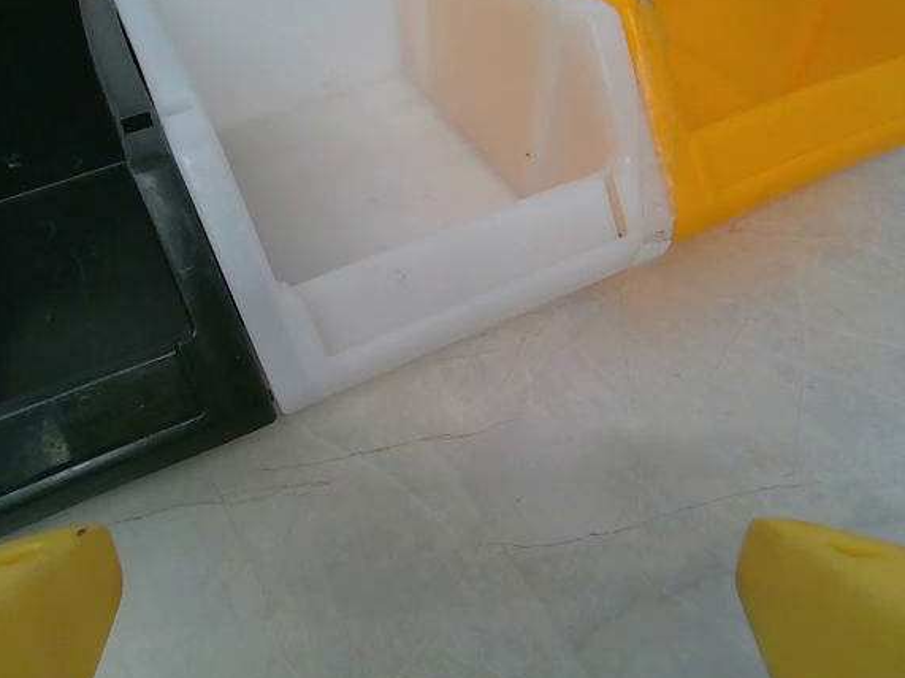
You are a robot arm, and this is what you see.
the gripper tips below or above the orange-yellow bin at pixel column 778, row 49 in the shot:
below
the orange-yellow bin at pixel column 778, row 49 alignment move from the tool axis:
15 centimeters right, then 6 centimeters up
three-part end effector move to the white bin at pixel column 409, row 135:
1 centimeter left, then 3 centimeters up, then 21 centimeters forward
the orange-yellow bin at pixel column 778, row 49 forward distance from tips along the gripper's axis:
21 centimeters
